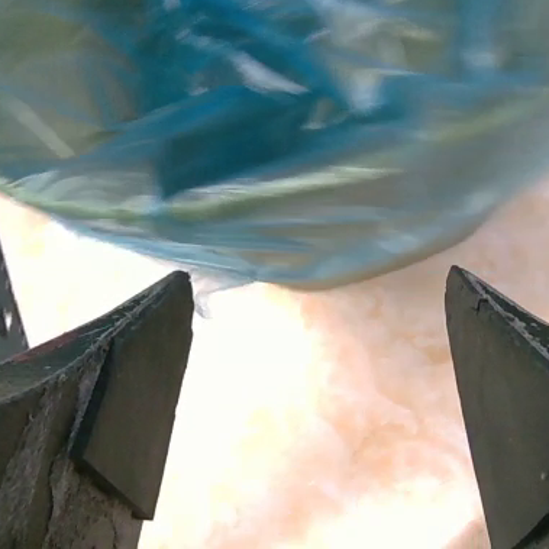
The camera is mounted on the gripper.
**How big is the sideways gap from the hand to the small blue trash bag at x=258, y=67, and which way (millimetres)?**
25 mm left

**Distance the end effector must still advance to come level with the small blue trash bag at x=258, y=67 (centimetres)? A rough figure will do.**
10 cm

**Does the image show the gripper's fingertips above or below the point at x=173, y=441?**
above

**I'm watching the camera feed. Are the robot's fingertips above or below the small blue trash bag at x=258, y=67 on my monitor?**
below

